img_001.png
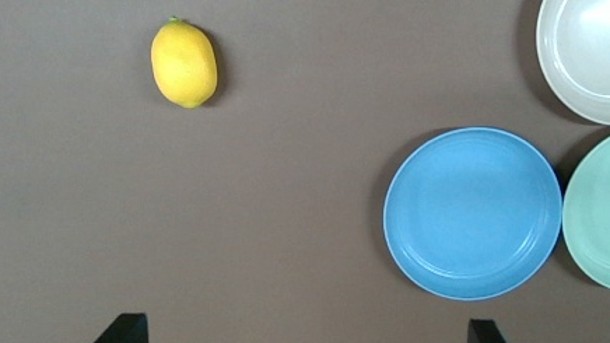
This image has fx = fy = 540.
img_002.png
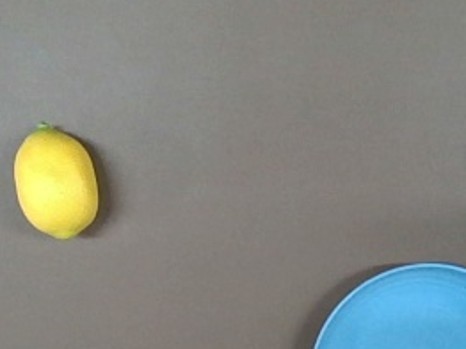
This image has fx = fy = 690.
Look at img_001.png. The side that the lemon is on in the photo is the left.
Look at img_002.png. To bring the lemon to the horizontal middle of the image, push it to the right.
